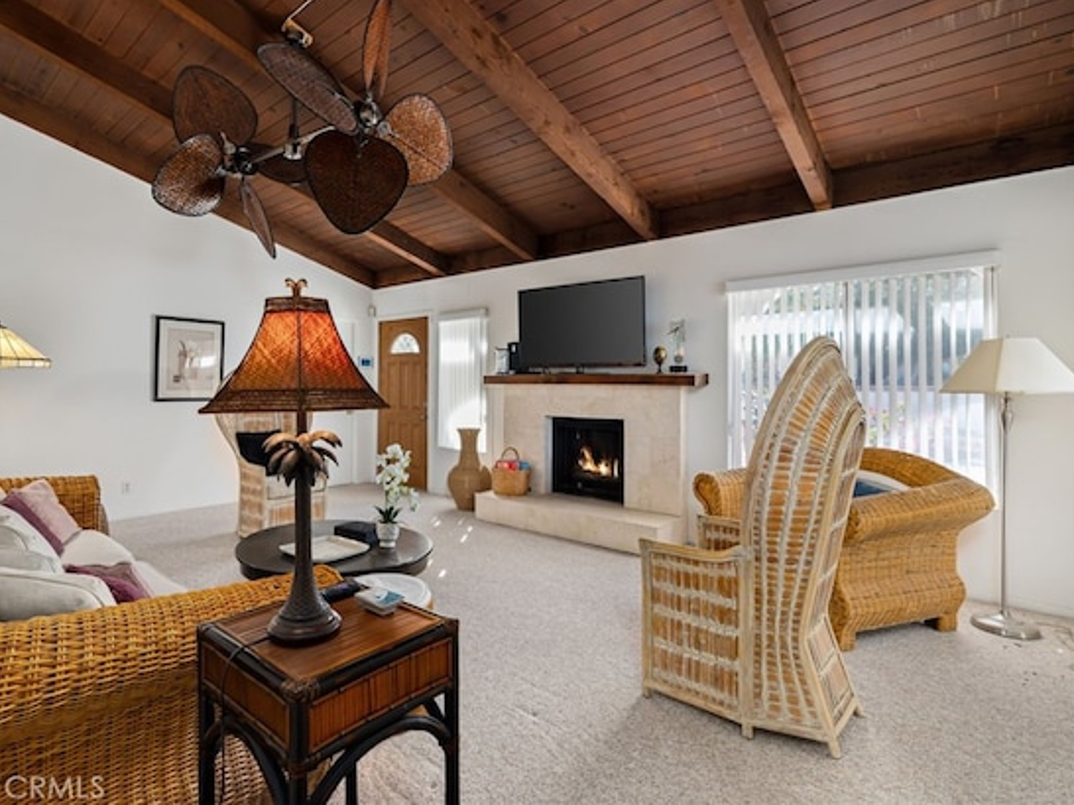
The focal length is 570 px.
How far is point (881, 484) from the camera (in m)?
3.148
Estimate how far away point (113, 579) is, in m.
2.086
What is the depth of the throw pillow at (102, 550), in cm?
254.7
